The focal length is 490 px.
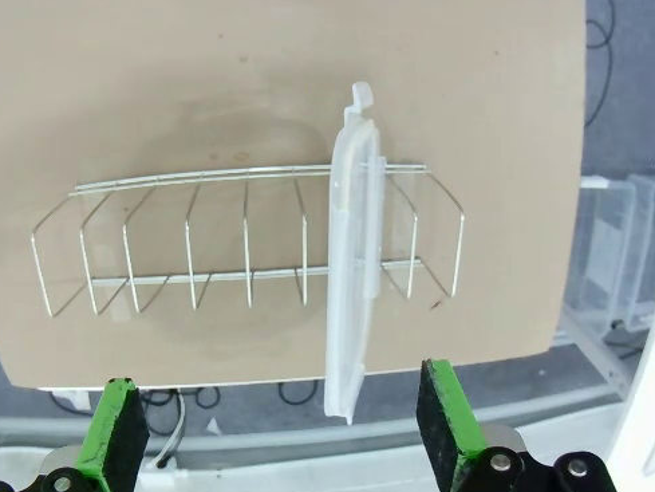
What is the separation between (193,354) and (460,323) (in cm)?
26.2

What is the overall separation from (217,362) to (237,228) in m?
0.138

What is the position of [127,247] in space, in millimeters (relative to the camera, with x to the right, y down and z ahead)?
(-172, 0, 397)

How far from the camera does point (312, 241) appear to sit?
42.0 cm

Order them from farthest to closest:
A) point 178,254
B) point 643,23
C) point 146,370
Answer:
1. point 643,23
2. point 146,370
3. point 178,254

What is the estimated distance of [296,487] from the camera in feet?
4.812

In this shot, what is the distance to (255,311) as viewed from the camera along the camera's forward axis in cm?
43.6

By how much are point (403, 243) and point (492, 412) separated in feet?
4.988

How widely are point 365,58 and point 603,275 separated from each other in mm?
1387

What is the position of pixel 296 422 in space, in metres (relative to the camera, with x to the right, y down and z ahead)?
(-0.103, 0.619, 1.635)

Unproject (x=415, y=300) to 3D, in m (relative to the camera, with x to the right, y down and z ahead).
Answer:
(0.083, 0.051, 0.453)

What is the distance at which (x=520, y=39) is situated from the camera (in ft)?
1.235

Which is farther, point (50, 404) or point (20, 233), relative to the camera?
point (50, 404)

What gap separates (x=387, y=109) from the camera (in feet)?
1.272

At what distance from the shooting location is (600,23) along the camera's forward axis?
1.203 metres

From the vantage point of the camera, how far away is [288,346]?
453 millimetres

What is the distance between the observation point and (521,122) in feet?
1.325

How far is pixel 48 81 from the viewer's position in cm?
34.1

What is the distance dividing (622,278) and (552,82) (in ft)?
4.260

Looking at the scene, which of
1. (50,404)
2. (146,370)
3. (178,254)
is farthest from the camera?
(50,404)

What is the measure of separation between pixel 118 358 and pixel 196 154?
0.709 feet

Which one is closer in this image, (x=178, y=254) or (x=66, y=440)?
(x=178, y=254)

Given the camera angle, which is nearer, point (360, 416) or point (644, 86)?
point (644, 86)
